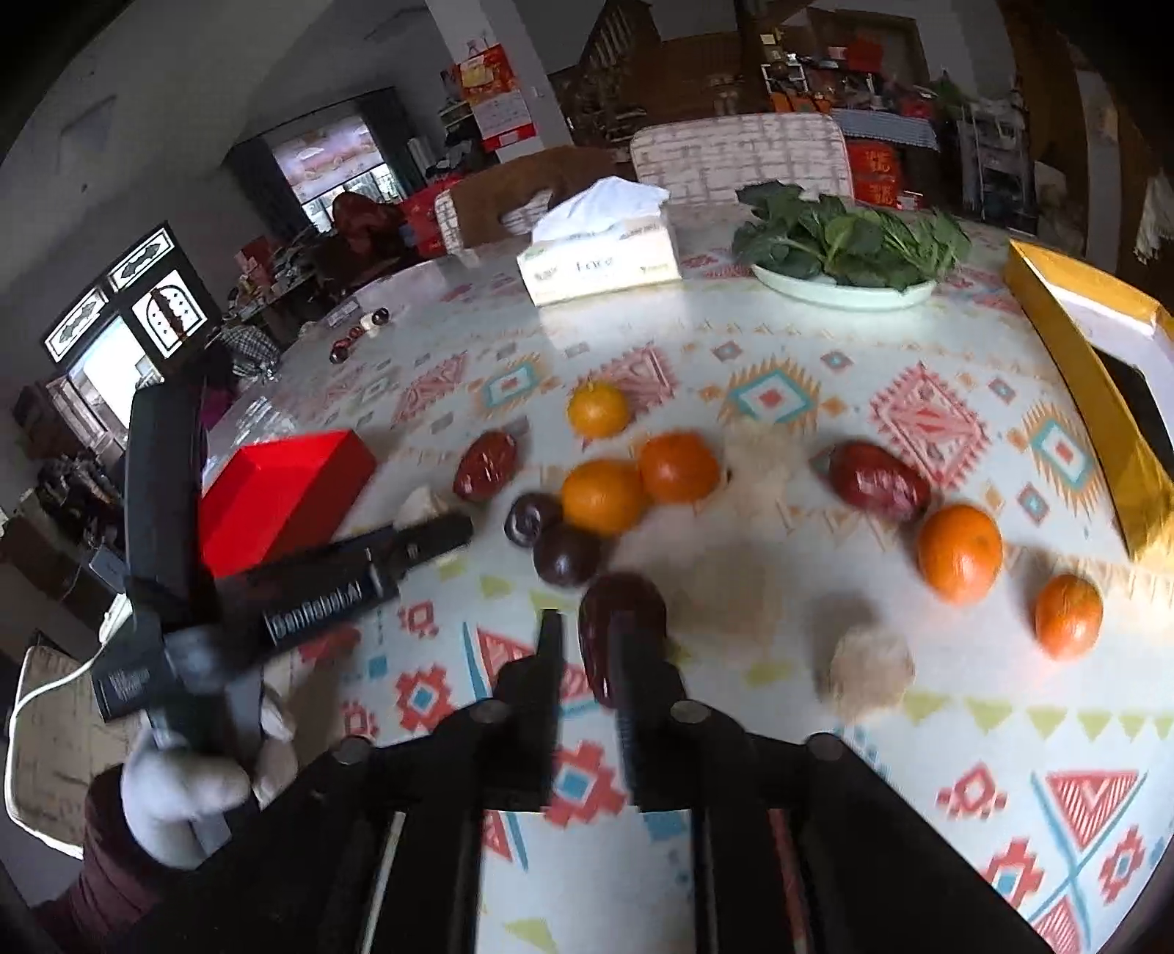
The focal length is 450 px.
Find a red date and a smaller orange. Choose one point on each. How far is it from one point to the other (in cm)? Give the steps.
Red date: pixel (866, 475), depth ~ 14.9 cm
Smaller orange: pixel (596, 409), depth ~ 22.9 cm
Gap in the image plane ~ 10.9 cm
Depth gap = 22.9 - 14.9 = 8.0 cm
Straight-line distance = sqrt(gap in the image plane**2 + depth gap**2) = sqrt(10.9**2 + 8.0**2) = 13.5 cm
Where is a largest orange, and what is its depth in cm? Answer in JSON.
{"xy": [960, 541], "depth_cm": 11.3}
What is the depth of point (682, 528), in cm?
19.5
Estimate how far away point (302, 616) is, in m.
0.112
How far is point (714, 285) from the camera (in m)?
0.336
